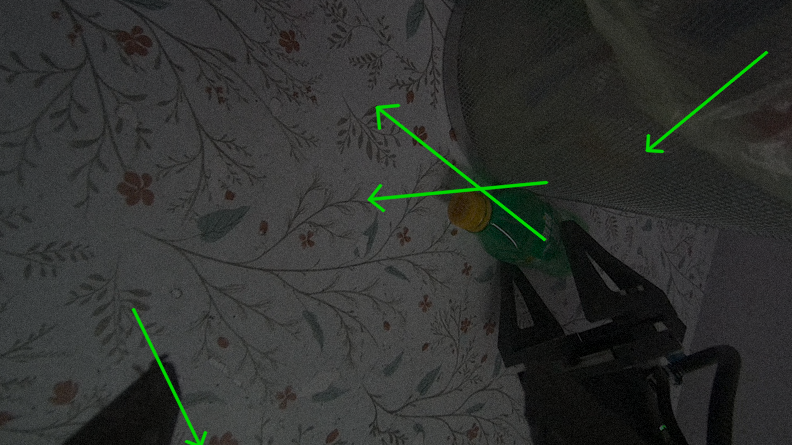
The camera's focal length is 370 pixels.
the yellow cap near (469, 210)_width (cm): 3.3
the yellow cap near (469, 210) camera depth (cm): 28.0
